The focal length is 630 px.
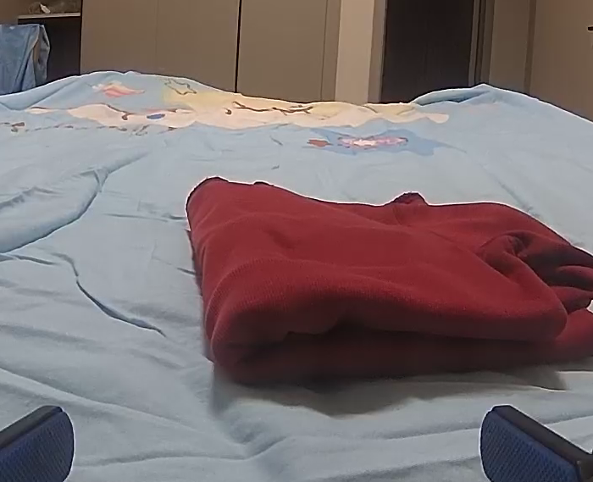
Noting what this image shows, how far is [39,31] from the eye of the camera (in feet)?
8.468

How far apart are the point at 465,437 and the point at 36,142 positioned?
84.2cm

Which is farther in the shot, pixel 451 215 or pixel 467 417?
pixel 451 215

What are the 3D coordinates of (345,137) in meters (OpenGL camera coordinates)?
(0.082, 0.173, -1.056)

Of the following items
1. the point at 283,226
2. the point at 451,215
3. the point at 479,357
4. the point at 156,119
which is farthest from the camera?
the point at 156,119

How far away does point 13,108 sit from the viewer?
4.379 ft

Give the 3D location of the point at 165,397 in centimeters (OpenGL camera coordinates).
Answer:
(-5.5, -6.6, -25.9)

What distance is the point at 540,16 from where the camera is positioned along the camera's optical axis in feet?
9.508

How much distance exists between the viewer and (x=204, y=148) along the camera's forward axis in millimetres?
891

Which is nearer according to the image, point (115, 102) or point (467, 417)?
point (467, 417)

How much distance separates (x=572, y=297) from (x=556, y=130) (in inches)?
36.34

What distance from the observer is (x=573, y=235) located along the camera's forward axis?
0.556m

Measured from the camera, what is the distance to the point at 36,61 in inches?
102.14

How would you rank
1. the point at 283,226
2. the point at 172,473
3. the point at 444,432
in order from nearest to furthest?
the point at 172,473 → the point at 444,432 → the point at 283,226

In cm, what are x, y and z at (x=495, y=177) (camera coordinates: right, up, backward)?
(24.8, 8.0, -76.7)

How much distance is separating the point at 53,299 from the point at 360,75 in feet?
9.491

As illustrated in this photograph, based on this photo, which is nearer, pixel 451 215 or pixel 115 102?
pixel 451 215

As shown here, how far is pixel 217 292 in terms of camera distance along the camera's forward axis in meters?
0.306

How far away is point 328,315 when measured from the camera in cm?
28.1

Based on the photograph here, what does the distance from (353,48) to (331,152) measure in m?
2.268

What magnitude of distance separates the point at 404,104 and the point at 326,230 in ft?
4.635

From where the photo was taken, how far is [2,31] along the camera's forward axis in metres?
2.575

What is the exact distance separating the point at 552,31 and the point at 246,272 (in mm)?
2959
